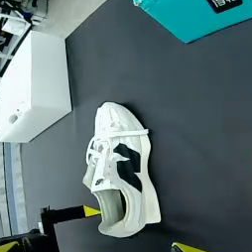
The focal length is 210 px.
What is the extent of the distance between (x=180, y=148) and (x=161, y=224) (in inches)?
6.25

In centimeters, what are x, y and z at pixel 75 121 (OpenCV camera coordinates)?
(-15.0, -1.6, 62.0)

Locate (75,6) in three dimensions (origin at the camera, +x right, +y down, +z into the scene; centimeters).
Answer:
(-54.5, -152.9, 225.3)

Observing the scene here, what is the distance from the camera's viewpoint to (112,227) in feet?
1.13

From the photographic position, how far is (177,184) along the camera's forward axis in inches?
14.90

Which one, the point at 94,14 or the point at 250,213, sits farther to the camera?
the point at 94,14

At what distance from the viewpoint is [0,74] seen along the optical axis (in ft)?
13.03

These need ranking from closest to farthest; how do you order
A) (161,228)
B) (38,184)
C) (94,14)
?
(161,228)
(94,14)
(38,184)

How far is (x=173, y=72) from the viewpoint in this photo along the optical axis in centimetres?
41.4

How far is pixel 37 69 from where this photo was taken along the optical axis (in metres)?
0.58

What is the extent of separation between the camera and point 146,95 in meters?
0.45

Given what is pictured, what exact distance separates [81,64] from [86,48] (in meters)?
0.06

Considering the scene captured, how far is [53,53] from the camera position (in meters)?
0.66

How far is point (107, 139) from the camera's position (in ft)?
1.31

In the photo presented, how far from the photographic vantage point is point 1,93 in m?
0.82

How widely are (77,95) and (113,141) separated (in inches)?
11.11

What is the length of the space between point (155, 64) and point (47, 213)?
1.197ft

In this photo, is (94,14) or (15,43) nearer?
(94,14)

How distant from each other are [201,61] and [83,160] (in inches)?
15.95

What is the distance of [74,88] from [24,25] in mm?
3224

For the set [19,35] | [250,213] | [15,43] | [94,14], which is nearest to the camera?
[250,213]

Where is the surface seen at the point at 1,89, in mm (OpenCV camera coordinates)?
(-550, -191, 820)

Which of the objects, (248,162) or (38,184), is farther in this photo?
(38,184)
